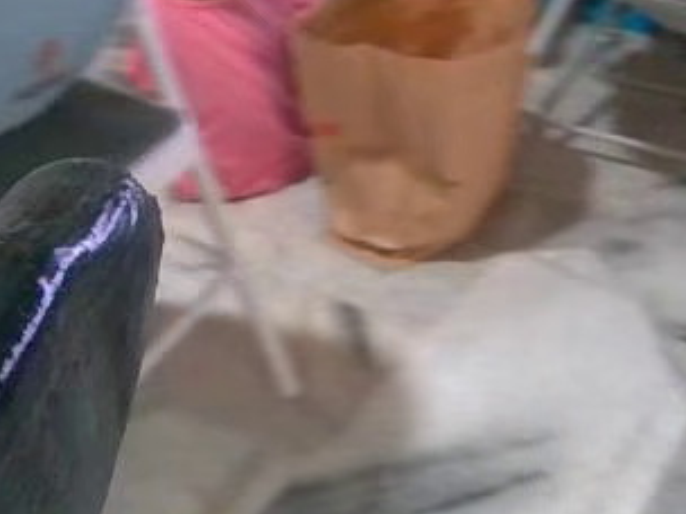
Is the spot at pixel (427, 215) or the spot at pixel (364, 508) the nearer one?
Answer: the spot at pixel (364, 508)
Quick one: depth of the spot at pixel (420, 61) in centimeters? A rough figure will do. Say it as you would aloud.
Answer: one hundred centimetres
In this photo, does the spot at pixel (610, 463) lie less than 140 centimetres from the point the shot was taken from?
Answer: yes
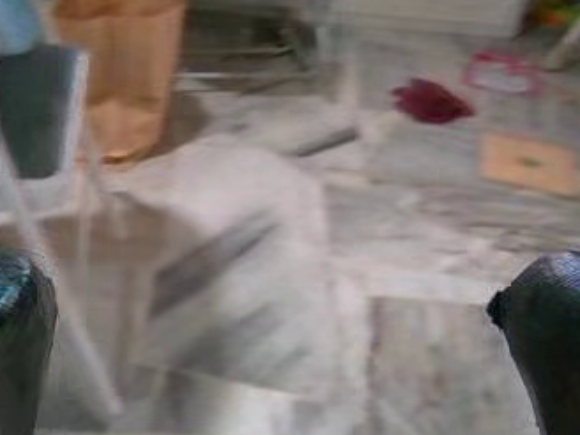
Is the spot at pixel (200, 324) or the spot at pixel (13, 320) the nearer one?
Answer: the spot at pixel (13, 320)
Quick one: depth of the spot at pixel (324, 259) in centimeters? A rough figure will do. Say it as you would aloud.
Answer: one hundred thirty-five centimetres
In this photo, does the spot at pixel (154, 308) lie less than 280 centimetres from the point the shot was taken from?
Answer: yes
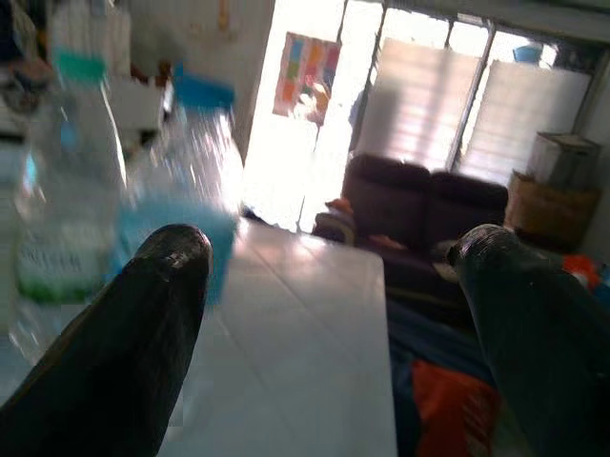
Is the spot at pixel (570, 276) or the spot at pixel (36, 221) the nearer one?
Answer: the spot at pixel (570, 276)
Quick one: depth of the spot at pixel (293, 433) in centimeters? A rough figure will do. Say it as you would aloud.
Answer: twenty-five centimetres
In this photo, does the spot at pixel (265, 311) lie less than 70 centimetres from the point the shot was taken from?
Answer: yes
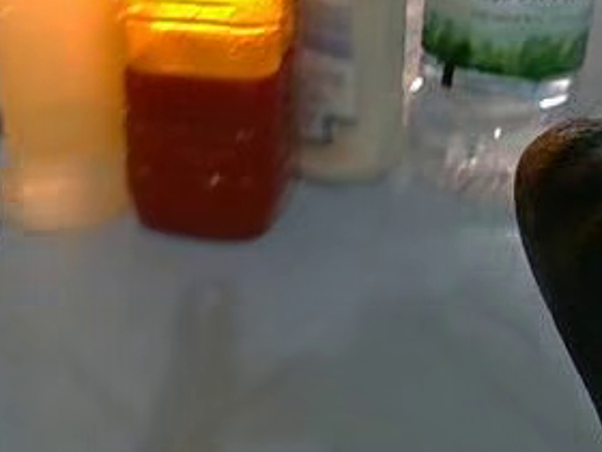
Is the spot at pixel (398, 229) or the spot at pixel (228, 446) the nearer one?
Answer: the spot at pixel (228, 446)
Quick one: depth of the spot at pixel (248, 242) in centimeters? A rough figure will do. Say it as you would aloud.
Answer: thirty centimetres
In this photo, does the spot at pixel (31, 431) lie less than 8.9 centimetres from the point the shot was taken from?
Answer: no
